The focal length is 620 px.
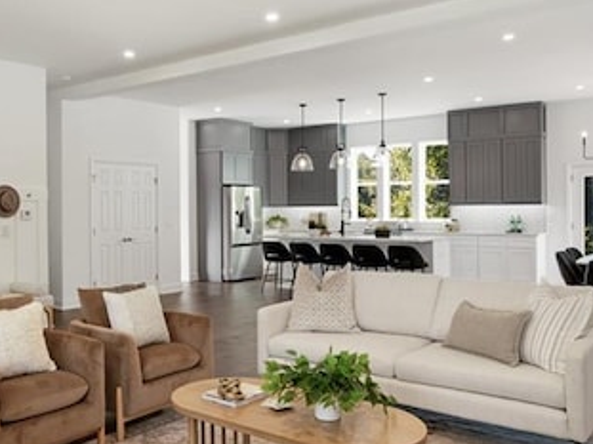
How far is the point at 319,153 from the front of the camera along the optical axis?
39.9 feet

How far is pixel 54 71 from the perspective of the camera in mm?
7307

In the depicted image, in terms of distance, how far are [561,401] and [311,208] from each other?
9.21 meters

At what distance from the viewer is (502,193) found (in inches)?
403

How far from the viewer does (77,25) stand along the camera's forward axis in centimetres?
551

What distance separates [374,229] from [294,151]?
2648mm

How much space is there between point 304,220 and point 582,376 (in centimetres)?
941

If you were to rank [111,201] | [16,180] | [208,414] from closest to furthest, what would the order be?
[208,414] < [16,180] < [111,201]

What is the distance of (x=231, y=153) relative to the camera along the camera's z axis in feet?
37.2

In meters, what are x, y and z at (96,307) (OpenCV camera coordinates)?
(-1.42, 0.61, 4.26)

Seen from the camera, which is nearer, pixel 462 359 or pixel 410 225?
pixel 462 359

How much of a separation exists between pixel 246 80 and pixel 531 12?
12.3 ft

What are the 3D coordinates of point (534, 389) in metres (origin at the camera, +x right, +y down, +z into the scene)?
(1.29, 0.92, 3.55)

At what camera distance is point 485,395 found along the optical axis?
3.70m

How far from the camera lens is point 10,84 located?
22.5ft

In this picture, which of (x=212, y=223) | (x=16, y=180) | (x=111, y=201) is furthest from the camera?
(x=212, y=223)

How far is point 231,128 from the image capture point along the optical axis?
37.4ft

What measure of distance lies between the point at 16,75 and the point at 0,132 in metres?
0.70

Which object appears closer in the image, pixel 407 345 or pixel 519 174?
pixel 407 345

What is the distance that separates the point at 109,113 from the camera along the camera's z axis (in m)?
8.97

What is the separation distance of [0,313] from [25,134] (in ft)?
13.8

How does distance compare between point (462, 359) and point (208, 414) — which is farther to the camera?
point (462, 359)

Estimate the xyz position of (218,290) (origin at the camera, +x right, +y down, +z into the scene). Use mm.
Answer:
(-1313, 1134, 10176)
